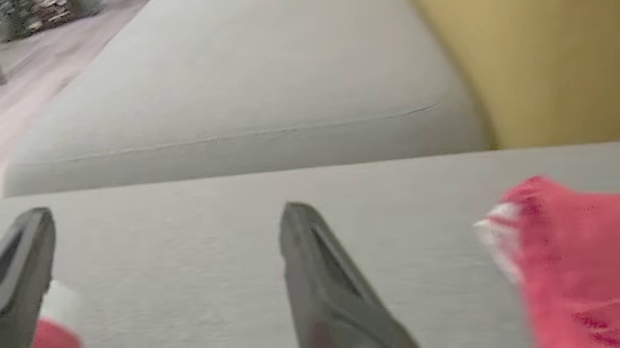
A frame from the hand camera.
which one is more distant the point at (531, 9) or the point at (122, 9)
The point at (122, 9).
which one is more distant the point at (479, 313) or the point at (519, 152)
The point at (519, 152).
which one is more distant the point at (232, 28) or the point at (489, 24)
The point at (232, 28).
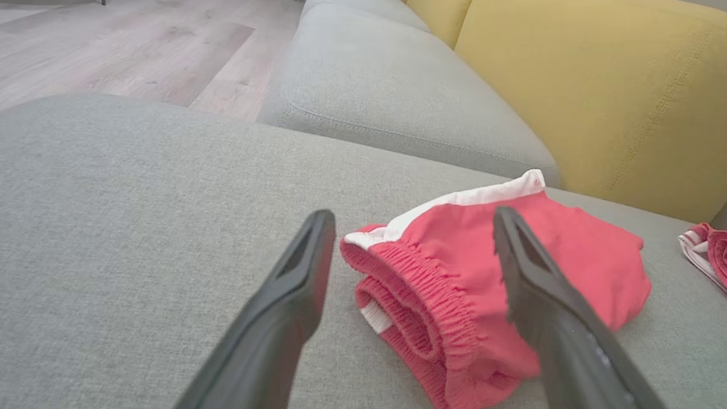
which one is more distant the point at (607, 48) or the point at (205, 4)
The point at (205, 4).
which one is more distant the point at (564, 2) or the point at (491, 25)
The point at (491, 25).
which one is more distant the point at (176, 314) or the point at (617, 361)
The point at (176, 314).
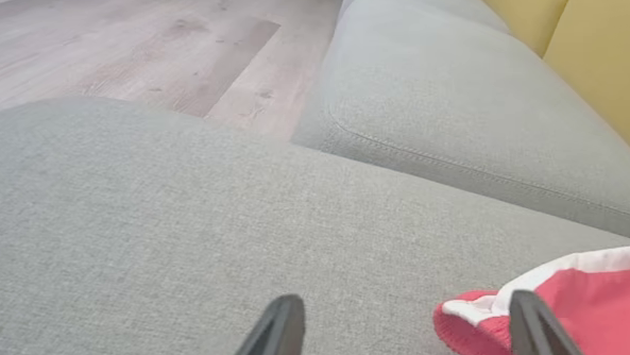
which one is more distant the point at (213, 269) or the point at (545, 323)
The point at (213, 269).
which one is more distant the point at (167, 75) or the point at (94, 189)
The point at (167, 75).
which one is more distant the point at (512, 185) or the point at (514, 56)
The point at (514, 56).
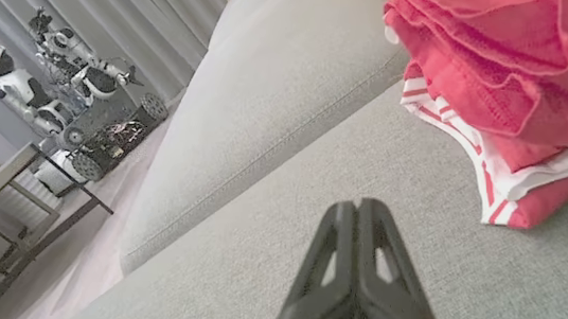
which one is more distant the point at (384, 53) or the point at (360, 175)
The point at (384, 53).
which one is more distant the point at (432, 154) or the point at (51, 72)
The point at (51, 72).
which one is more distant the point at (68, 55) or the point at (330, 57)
The point at (68, 55).
